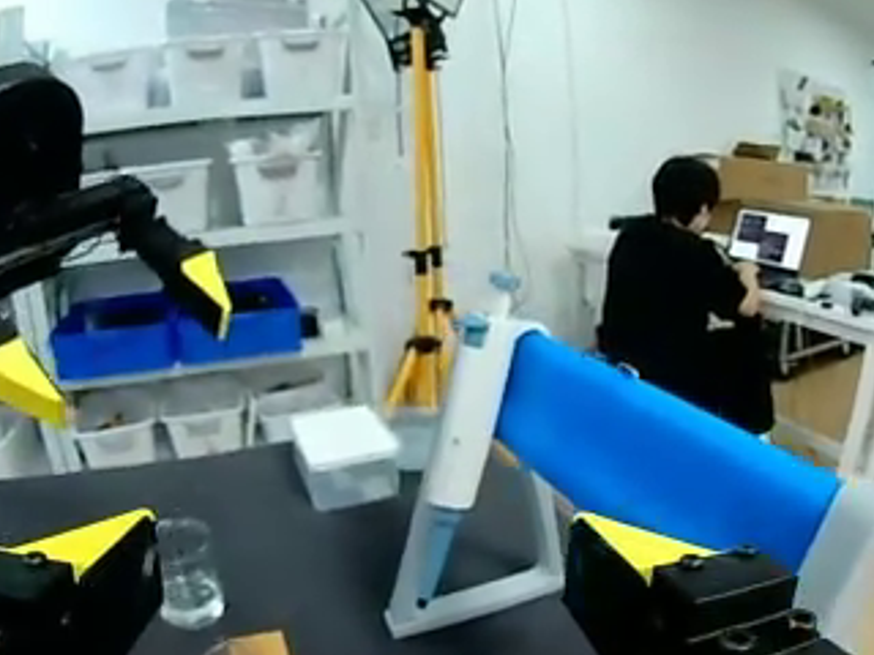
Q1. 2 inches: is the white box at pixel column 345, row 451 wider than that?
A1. yes

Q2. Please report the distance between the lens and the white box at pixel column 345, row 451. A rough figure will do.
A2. Its depth is about 25 inches.

